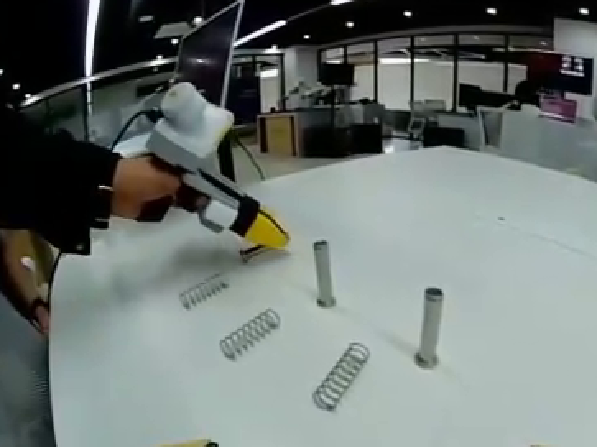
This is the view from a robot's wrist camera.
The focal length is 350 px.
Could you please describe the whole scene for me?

A person in a dark sleeve holds a grey and white gripper with a yellow tip over a large white table. Three coil springs lie on the table, with two metal pins standing upright nearby and another pin-like piece at the gripper's tip. Behind the table is an office-like room with a dark ceiling, bright lights, screens and glass partitions.

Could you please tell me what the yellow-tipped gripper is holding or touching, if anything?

A metal pin-like piece

Checking: how far is the point at [183, 244] from my camera right now?

About 48.4 centimetres

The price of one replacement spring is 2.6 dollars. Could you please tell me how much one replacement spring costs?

2.6 dollars

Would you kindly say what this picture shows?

A person is using a hand-held gripper with a yellow tip over a white table that has metal springs and pins on it.

